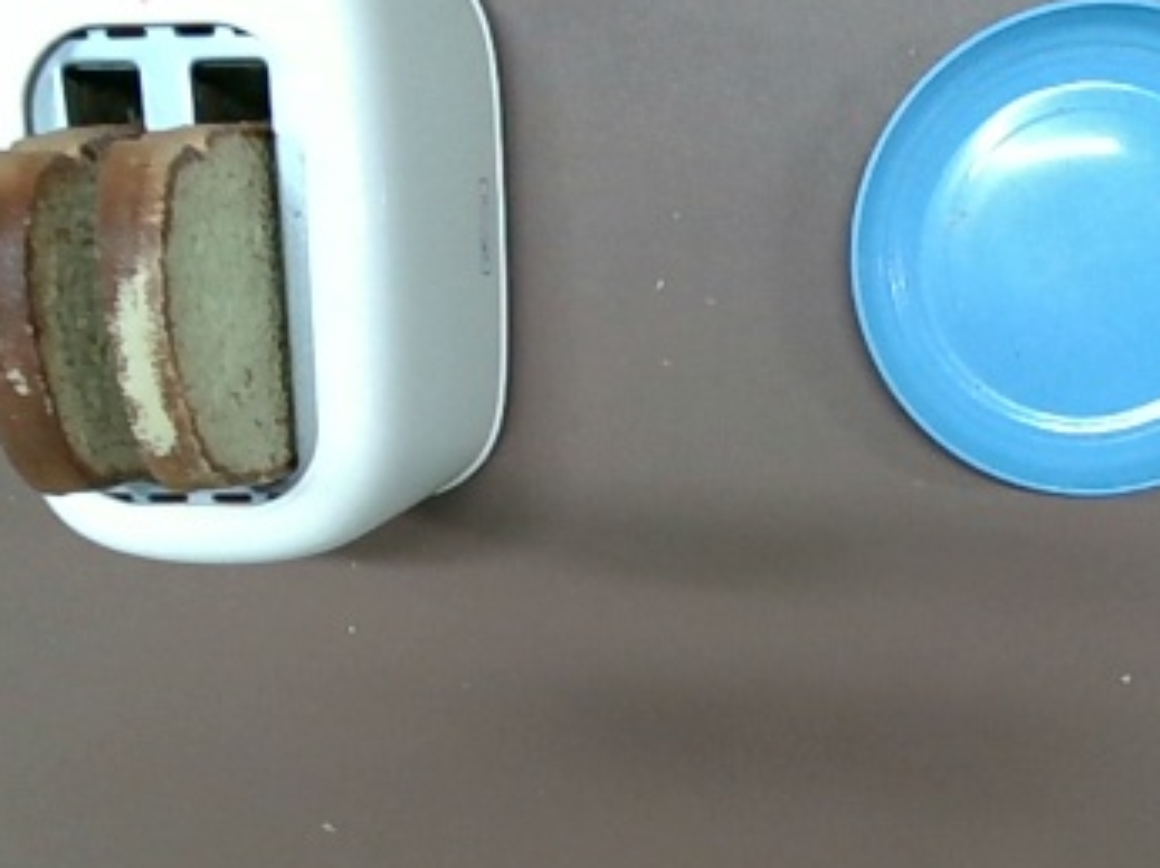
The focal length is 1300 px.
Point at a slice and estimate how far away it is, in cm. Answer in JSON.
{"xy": [189, 253], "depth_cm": 35.5}
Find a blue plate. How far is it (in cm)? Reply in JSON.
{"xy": [1101, 229], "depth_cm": 53.7}
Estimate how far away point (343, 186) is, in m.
0.404
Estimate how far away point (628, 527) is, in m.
0.583
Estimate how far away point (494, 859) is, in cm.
62.0
